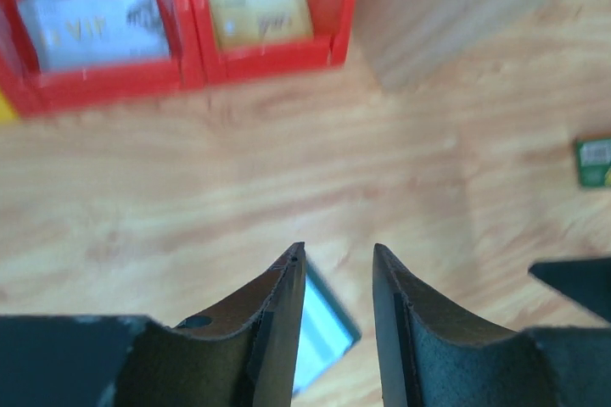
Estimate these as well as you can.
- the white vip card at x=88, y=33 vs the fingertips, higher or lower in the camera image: higher
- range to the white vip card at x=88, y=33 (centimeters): 27.1
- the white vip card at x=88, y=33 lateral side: left
